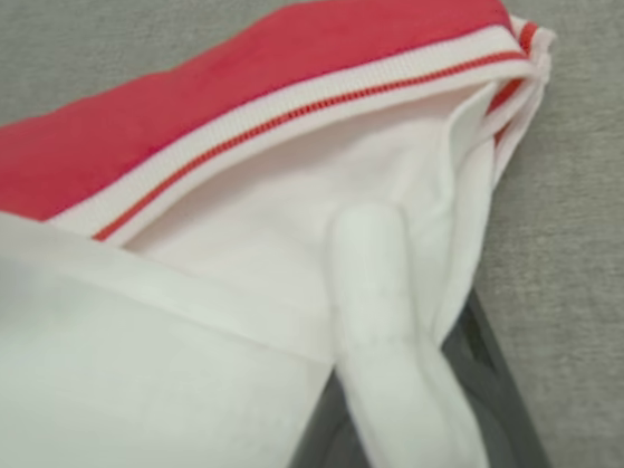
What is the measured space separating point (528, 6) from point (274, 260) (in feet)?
0.333

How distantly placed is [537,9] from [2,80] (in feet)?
0.535

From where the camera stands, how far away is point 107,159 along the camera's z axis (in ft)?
0.472

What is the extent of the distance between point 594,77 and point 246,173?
8.6 centimetres

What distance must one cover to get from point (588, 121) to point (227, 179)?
83mm

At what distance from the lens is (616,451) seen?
7.8 cm

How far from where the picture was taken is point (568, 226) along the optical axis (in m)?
0.103

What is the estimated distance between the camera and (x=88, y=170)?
143 millimetres

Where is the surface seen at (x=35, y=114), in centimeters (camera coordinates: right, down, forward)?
(-7.7, -3.4, 17.1)

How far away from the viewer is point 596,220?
0.101 meters

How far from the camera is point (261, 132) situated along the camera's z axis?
12.6cm

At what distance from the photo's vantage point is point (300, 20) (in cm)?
15.0

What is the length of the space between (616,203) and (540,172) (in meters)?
0.017

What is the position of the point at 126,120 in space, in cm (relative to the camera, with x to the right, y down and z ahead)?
(-4.7, -2.9, 15.2)

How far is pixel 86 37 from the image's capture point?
19.3 cm

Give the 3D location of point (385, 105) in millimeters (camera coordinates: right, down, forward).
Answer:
(16, -27, 116)

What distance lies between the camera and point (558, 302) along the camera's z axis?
3.71 inches

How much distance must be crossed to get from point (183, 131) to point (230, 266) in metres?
0.039
